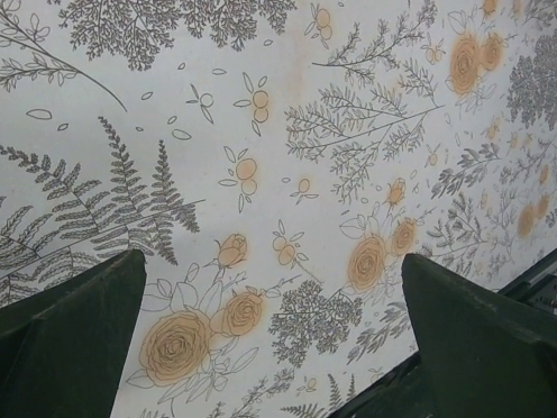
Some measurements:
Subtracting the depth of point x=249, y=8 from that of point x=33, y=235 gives -4 centimeters.
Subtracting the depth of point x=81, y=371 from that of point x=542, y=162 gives 37 centimeters.
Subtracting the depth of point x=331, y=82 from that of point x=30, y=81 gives -9 centimeters.
